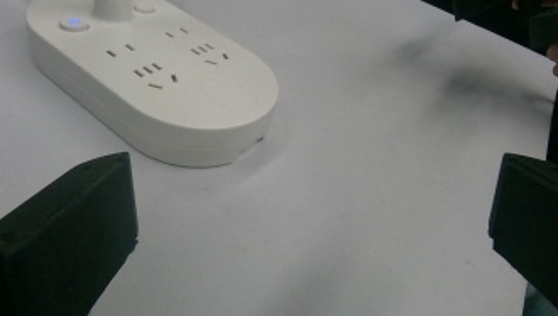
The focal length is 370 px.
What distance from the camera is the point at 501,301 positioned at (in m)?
0.192

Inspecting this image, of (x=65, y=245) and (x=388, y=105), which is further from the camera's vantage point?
(x=388, y=105)

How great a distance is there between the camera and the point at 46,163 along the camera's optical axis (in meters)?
0.183

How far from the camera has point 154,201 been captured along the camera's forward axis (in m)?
0.184

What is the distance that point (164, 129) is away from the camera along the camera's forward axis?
0.184 m

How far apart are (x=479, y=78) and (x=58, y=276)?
17.14 inches

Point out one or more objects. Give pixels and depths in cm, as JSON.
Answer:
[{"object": "lit blue button", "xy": [73, 22], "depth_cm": 21.9}]

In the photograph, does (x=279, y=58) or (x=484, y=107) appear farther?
(x=484, y=107)

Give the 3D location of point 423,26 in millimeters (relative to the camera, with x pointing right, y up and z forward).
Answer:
(188, 172, 468)

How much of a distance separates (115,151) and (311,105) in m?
0.144

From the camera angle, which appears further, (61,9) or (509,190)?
(61,9)

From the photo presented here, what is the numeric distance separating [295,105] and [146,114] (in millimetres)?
122

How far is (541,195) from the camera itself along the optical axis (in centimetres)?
7.4

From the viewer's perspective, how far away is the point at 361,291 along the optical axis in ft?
0.583

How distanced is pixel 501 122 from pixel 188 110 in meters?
0.294

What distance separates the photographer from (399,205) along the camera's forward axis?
0.742ft

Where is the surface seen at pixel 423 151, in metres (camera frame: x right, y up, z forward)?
(0.108, 0.005, 0.275)

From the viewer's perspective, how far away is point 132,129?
19.4 cm
